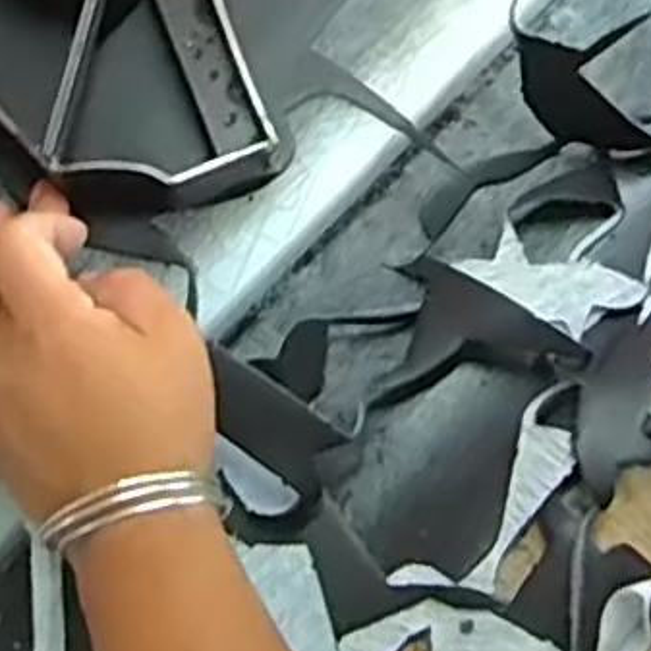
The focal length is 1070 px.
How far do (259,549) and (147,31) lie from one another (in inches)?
8.47

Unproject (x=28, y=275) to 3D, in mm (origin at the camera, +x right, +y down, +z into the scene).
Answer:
(-103, -17, 365)

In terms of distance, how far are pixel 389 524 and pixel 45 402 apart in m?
0.150

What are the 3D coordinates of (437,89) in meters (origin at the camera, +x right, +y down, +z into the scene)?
(0.047, -0.099, 0.451)

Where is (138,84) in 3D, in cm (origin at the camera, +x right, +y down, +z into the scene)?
(-7.6, -9.8, 42.9)

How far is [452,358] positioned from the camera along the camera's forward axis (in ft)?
1.460

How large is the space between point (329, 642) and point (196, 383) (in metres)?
0.112

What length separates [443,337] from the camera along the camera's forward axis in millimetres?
443

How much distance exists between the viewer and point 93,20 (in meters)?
0.421

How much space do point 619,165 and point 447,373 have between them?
0.124m

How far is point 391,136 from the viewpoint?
44.4cm

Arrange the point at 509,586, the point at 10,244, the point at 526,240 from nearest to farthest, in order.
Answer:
the point at 10,244 → the point at 509,586 → the point at 526,240

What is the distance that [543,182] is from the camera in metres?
0.473

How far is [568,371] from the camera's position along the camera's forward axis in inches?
17.09

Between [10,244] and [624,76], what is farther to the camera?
[624,76]

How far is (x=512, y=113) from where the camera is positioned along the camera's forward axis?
487 millimetres

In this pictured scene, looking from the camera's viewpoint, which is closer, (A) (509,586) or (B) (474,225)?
(A) (509,586)

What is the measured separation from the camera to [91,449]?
36.0cm

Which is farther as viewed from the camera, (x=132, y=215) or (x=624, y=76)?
(x=624, y=76)

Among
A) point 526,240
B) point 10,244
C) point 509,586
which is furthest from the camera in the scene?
point 526,240

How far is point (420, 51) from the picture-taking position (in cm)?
45.3

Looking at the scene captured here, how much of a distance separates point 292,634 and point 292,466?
63 millimetres

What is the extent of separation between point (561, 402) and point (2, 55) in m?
0.272
